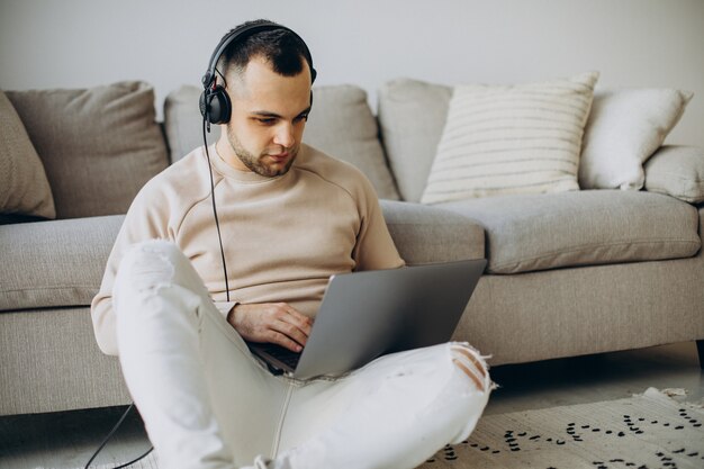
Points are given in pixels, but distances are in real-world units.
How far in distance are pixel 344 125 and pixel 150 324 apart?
166 centimetres

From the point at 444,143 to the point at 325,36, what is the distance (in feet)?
2.19

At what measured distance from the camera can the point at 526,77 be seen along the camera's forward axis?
124 inches

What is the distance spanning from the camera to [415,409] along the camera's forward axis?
1.08 metres

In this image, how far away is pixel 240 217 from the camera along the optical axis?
1.45 meters

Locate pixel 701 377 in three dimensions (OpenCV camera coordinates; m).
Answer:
(0.93, 0.38, 2.08)

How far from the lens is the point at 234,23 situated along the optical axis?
2.71m

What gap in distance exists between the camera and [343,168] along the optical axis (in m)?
1.56

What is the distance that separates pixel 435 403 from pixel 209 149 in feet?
2.43

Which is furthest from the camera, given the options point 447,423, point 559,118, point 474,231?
point 559,118

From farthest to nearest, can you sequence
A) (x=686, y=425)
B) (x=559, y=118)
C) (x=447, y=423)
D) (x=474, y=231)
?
1. (x=559, y=118)
2. (x=474, y=231)
3. (x=686, y=425)
4. (x=447, y=423)

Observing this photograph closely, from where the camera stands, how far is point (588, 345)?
6.57 ft

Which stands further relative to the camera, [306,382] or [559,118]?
[559,118]

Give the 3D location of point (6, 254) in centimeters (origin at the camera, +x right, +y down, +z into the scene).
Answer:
(-73, 4, 164)

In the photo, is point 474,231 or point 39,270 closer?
point 39,270

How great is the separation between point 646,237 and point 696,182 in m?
0.24

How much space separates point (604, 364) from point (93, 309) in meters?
1.56

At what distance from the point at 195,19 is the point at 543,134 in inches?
49.0

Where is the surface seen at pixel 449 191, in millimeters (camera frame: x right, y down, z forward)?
(305, -134, 2436)

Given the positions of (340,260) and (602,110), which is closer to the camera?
(340,260)

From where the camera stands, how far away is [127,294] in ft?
3.37

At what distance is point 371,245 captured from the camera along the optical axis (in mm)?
1554

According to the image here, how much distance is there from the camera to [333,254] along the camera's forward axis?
1.45m
